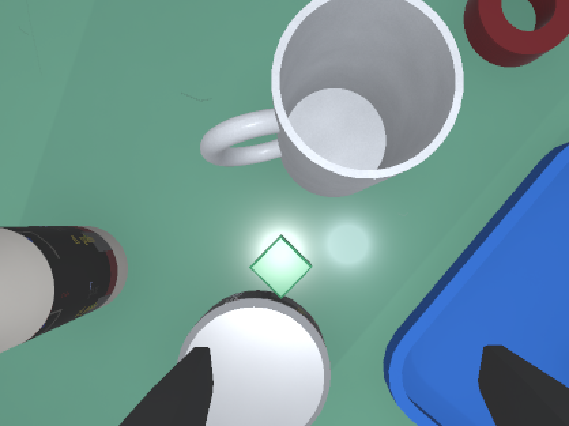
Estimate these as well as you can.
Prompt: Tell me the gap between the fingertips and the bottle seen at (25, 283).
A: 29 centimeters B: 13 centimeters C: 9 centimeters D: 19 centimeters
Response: B

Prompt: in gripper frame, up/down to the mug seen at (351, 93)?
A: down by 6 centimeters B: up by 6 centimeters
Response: B

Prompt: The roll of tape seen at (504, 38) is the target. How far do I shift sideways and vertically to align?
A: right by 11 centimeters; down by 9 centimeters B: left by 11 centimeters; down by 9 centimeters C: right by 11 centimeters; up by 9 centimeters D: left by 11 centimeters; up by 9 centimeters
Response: C

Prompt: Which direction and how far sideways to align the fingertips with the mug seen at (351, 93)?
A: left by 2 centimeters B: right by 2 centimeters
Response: B

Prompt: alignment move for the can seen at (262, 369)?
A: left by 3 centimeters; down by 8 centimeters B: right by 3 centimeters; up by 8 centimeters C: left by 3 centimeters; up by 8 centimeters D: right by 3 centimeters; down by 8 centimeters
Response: A

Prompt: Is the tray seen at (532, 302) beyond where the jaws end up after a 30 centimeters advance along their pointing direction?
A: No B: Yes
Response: A

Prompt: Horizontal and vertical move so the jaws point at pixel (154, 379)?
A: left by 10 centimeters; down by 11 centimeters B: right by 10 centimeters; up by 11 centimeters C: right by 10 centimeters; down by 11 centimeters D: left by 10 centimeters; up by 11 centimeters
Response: A

